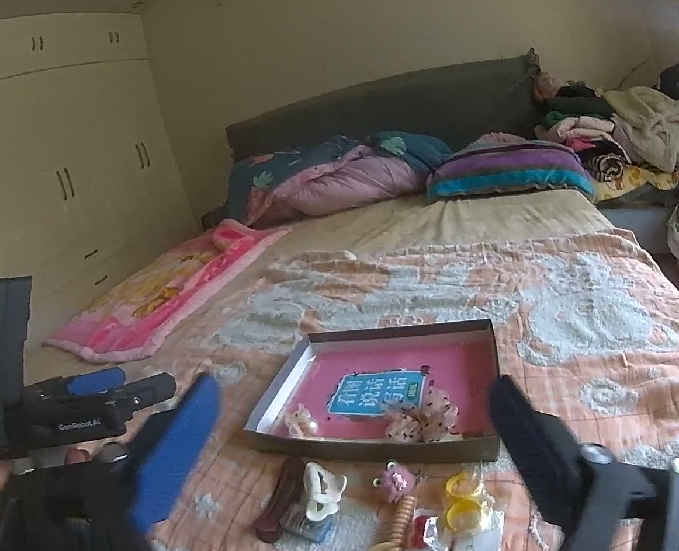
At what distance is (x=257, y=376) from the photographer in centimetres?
57.2

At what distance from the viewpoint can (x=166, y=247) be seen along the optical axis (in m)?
2.76

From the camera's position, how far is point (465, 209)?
1.14 m

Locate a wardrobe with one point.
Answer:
(35, 161)

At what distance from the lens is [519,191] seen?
1.18 metres

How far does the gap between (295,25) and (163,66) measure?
1321 millimetres

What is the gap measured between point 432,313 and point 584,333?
269 mm

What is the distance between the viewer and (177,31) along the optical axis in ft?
7.75

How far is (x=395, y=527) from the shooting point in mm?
270

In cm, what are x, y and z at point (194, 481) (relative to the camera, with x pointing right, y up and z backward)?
(-19.1, -26.5, -38.1)

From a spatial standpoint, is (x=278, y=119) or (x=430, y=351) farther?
(x=278, y=119)

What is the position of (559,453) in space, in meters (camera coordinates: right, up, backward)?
(0.054, -0.044, -0.068)

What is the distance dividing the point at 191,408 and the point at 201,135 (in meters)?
3.07

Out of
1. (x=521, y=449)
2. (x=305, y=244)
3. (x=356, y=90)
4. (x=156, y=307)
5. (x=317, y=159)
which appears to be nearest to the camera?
(x=521, y=449)

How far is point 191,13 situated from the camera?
2.26 meters

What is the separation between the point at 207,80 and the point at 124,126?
0.78 m

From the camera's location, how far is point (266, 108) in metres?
2.44

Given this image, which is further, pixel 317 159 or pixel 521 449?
pixel 317 159
